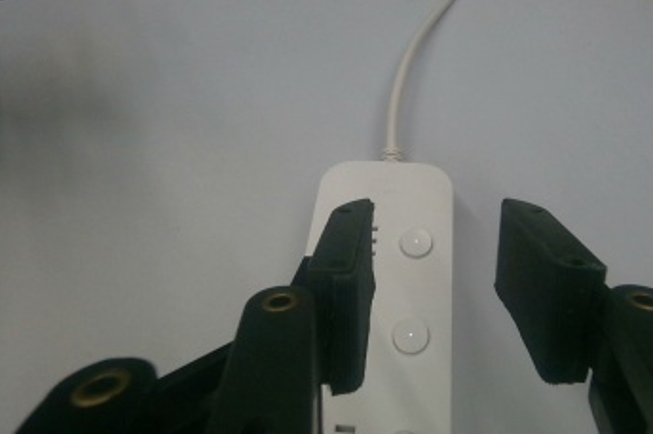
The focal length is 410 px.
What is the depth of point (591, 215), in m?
0.231
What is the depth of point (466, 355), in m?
0.194
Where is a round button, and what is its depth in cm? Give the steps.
Location: (412, 334)
Endpoints: (393, 336), (428, 336)
Span in the image = 428 - 393 = 35 px
True span ≈ 1.4 cm
Distance = focal length × true span / span in the image = 410 × 1.4 / 35 = 16.4 cm
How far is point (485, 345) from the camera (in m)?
0.195
